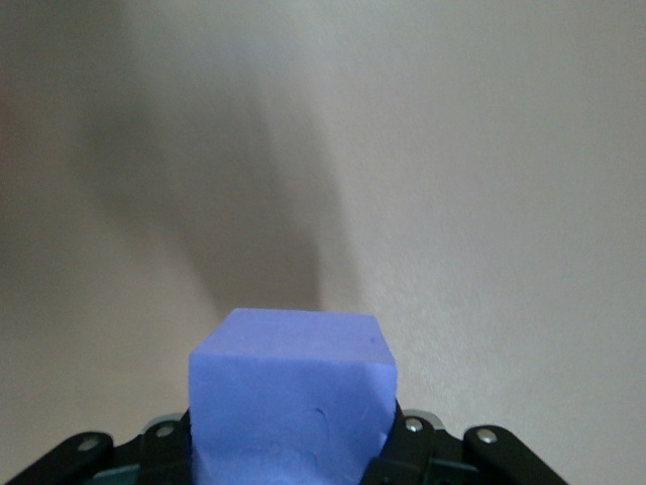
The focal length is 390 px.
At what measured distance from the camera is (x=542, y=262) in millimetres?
236

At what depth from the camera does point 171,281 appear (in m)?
0.238

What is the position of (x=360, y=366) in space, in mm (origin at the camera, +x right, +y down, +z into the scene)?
(10, 34, 109)

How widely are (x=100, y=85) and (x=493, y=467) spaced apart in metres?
0.265

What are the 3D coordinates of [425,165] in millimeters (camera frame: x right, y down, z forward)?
(59, -47, 231)

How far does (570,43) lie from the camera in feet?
0.739

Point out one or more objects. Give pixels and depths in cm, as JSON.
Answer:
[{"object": "purple block", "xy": [293, 404], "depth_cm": 11.1}]

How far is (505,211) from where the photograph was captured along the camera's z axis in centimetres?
23.3

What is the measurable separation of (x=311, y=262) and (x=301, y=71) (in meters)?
0.112

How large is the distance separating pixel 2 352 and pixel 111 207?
11.5 cm

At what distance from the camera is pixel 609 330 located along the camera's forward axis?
0.239 metres

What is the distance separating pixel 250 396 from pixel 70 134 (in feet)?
0.685

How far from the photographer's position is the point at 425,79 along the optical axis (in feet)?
0.746

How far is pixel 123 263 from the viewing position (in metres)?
0.237

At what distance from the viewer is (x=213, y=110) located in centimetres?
22.9
